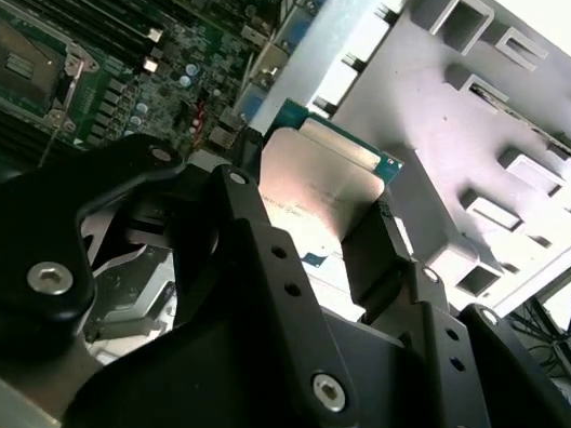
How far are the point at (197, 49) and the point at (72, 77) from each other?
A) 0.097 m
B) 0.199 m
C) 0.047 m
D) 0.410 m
A
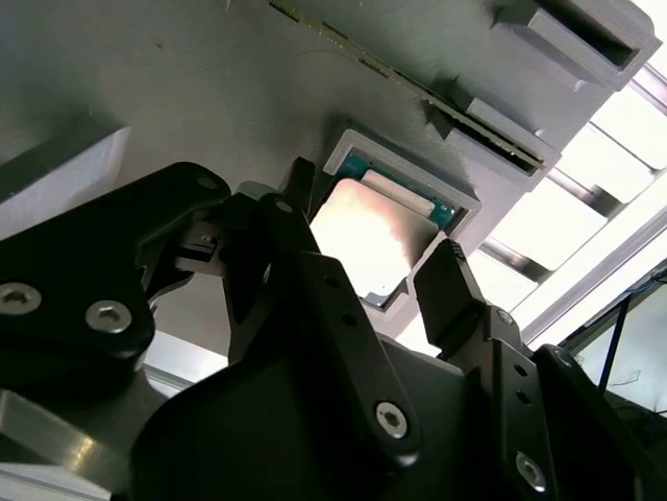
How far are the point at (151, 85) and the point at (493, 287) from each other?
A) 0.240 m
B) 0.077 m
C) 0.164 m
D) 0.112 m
C
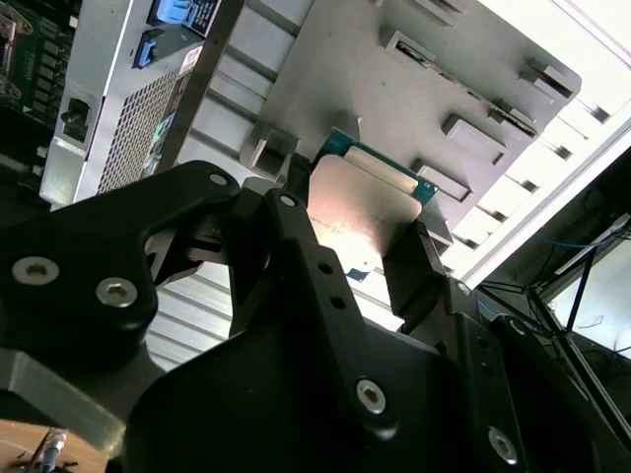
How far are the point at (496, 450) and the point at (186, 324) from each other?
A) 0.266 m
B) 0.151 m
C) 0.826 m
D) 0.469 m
D
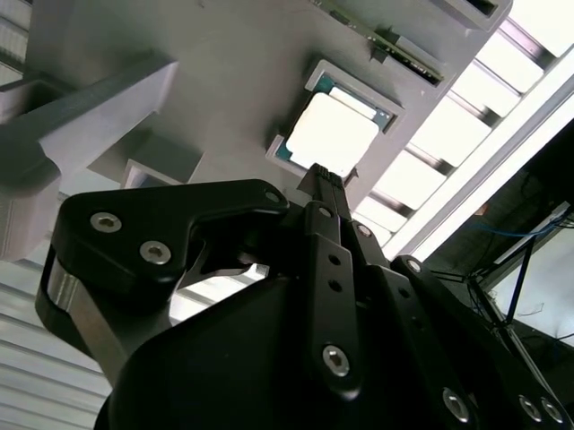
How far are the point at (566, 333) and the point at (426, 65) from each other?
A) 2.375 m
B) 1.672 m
B
